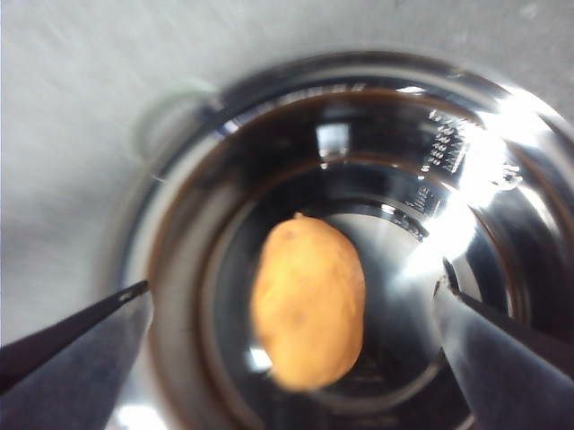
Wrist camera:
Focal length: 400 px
Question: How much further along its pointing direction must the tool tip go to reach the level of the potato located at (308, 299)?
[a] 3 in [b] 2 in [c] 6 in [d] 4 in
Answer: b

